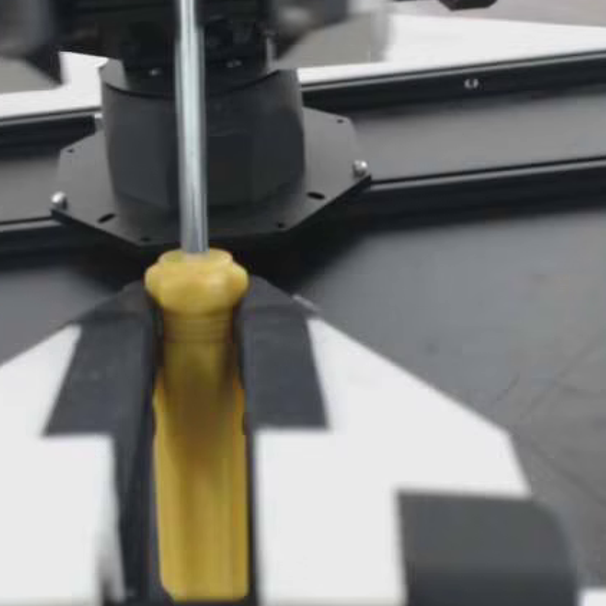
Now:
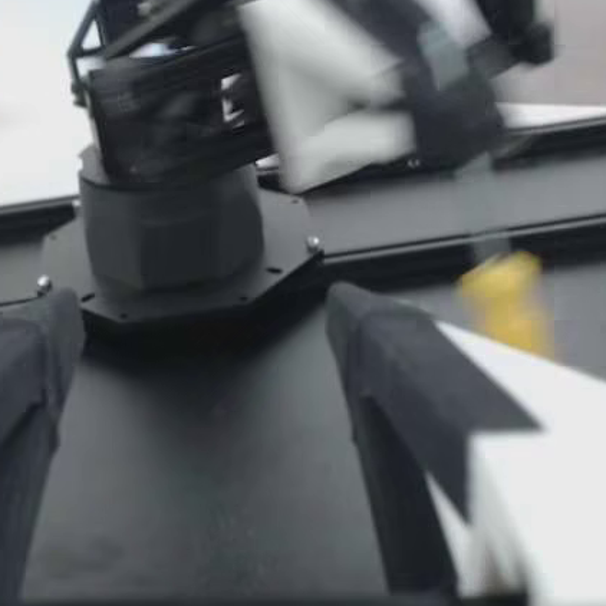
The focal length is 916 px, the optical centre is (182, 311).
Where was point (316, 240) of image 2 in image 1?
[364, 164]
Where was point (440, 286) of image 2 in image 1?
[499, 221]
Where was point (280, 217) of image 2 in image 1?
[324, 138]
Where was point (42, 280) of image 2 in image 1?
[57, 197]
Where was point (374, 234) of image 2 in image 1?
[424, 161]
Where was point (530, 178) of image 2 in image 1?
[599, 107]
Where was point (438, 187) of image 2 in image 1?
[496, 112]
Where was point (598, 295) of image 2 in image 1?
out of view
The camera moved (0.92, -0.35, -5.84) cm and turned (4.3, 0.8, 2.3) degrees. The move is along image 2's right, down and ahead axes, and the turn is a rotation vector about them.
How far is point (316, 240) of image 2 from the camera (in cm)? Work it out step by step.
Same point in image 1: (364, 164)
Lens distortion: small
Without the rotation = (364, 164) rotated by (-4.3, -0.8, -2.3) degrees = (344, 227)
Shift in x = 344 - 316 = 28 px
Pixels from centre = 344 - 182 = 162 px
Depth = (focal length * move right - pixels from centre * move ahead) / shift = (916 * 0.92 - 162 * (-5.84)) / 28 = (842.72 - (-946.08)) / 28 = 1788.8 / 28 = 63.9 cm
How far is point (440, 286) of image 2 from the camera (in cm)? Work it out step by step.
Same point in image 1: (499, 221)
Lens distortion: small
Without the rotation = (499, 221) rotated by (-4.3, -0.8, -2.3) degrees = (481, 278)
Shift in x = 481 - 440 = 41 px
Pixels from centre = 481 - 182 = 299 px
Depth = (focal length * move right - pixels from centre * move ahead) / shift = (916 * 0.92 - 299 * (-5.84)) / 41 = (842.72 - (-1746.16)) / 41 = 2588.88 / 41 = 63.1 cm
